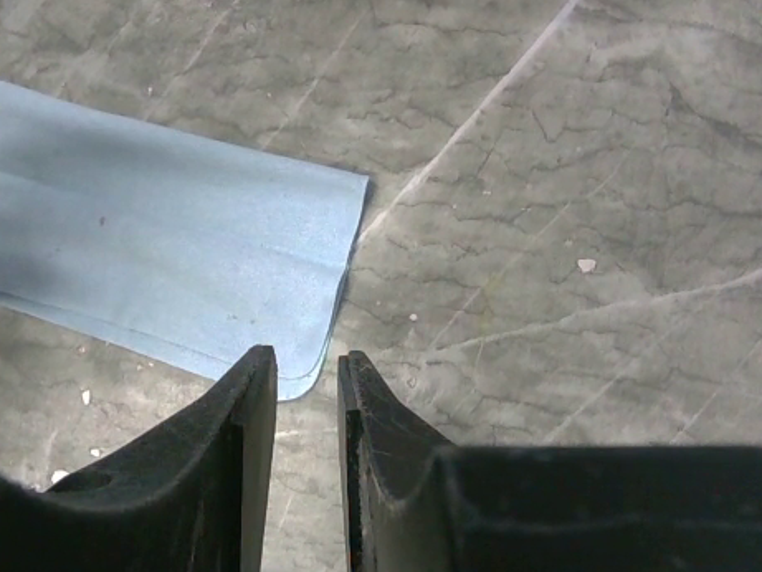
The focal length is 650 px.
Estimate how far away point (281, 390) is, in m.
0.189
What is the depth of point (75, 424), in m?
0.206
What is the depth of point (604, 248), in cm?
17.1
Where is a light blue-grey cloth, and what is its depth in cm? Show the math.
Position in the image: (189, 250)
Edge pixels: (105, 339), (161, 128)
Size in the image = √((161 − 105)² + (339 − 128)²) = 218 px
Real size ≈ 6.7 cm
Distance from the camera = focal length × real size / size in the image = 650 × 6.7 / 218 = 20.0 cm
